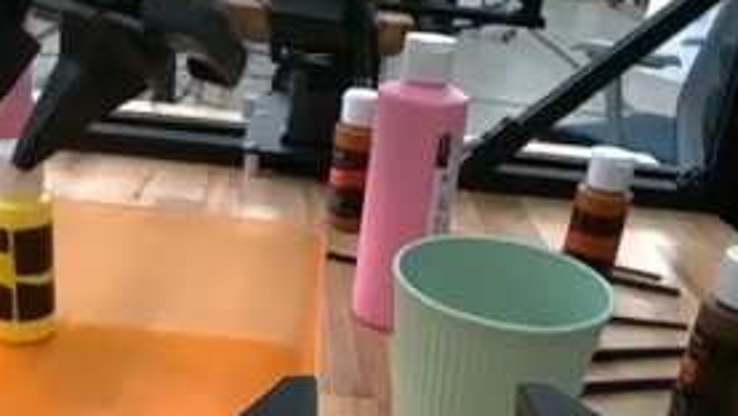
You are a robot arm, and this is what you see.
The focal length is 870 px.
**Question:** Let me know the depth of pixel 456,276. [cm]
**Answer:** roughly 38 cm

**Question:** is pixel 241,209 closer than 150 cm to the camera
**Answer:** yes

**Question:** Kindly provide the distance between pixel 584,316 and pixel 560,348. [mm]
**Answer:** roughly 51 mm

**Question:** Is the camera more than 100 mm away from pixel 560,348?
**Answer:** yes

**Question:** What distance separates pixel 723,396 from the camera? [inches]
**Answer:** roughly 18 in

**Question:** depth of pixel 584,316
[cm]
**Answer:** roughly 36 cm

